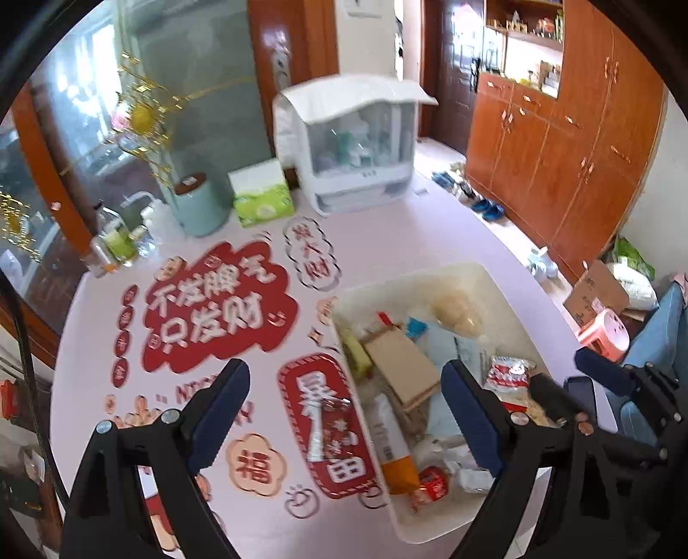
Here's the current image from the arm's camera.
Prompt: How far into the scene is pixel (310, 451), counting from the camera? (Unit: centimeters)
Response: It's about 28.6cm away.

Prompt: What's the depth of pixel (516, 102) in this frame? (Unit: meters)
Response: 1.146m.

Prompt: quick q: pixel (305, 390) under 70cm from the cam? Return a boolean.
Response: True

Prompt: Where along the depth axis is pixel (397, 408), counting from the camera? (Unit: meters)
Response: About 0.286m.

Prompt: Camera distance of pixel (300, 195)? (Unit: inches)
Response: That's 25.6in.

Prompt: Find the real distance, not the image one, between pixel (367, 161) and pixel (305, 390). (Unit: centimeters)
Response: About 44.3cm apart.

